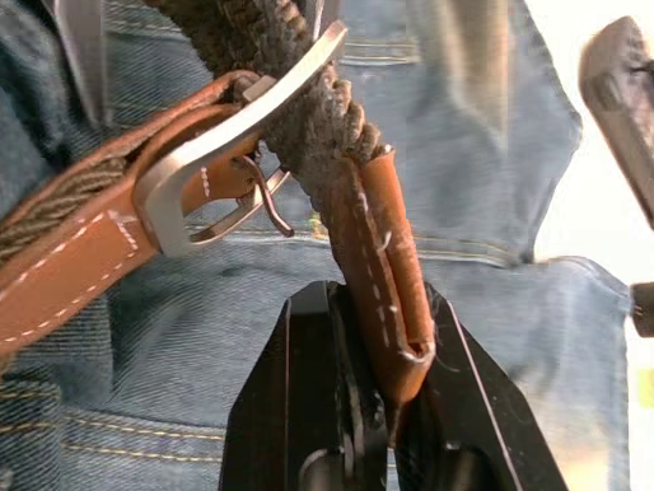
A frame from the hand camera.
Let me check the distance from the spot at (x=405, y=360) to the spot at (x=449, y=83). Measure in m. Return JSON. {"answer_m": 0.227}
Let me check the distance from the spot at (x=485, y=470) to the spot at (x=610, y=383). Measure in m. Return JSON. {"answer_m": 0.330}
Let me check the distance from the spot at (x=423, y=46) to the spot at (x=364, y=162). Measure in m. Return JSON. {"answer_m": 0.216}
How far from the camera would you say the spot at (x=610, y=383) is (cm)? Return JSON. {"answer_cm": 33.2}
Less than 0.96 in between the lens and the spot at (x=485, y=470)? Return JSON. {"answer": false}
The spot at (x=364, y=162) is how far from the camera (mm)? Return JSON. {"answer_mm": 65}
